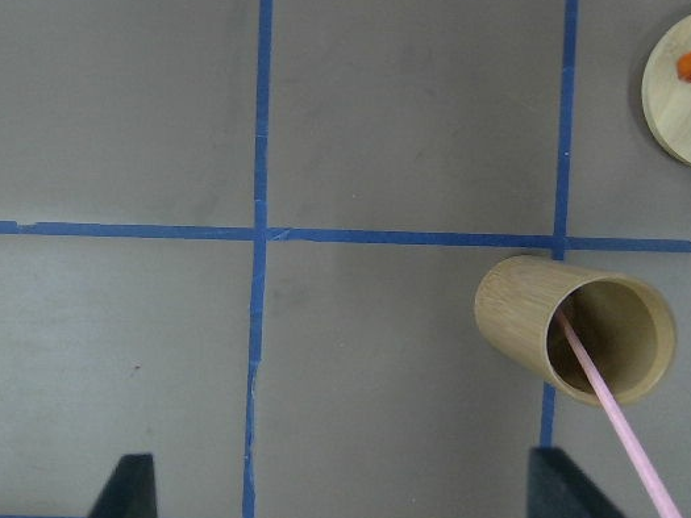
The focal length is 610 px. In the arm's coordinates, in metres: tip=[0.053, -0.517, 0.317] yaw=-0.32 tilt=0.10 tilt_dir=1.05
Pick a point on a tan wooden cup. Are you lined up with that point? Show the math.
Tan wooden cup: pixel (573, 337)
Going straight down, the gripper lands at: (301, 311)
Offset right in the picture ≈ 0.176 m
Offset up in the picture ≈ -0.011 m
Picture right, in the arm's axes = (cos(yaw), sin(yaw)) = (cos(-0.32), sin(-0.32)) = (0.949, -0.315)
Picture up, in the arm's axes = (-sin(yaw), cos(yaw)) = (0.315, 0.949)
Move = offset right × picture right + offset up × picture up = 0.176 × (0.949, -0.315) + (-0.011) × (0.315, 0.949) = (0.164, -0.066) m
New position = tip + move = (0.053, -0.517) + (0.164, -0.066) = (0.217, -0.583) m
Length of the move = √(0.164² + (-0.066)²) = 0.177 m
Lined up (within 0.02 m)? 0.177 ≥ 0.02, so no
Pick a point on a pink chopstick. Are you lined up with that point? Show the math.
Pink chopstick: pixel (616, 420)
Going straight down, the gripper lands at: (301, 311)
Offset right in the picture ≈ 0.175 m
Offset up in the picture ≈ -0.049 m
Picture right, in the arm's axes = (cos(yaw), sin(yaw)) = (cos(-0.32), sin(-0.32)) = (0.949, -0.315)
Picture up, in the arm's axes = (-sin(yaw), cos(yaw)) = (0.315, 0.949)
Move = offset right × picture right + offset up × picture up = 0.175 × (0.949, -0.315) + (-0.049) × (0.315, 0.949) = (0.151, -0.102) m
New position = tip + move = (0.053, -0.517) + (0.151, -0.102) = (0.204, -0.619) m
Length of the move = √(0.151² + (-0.102)²) = 0.182 m
Lined up (within 0.02 m)? 0.182 ≥ 0.02, so no
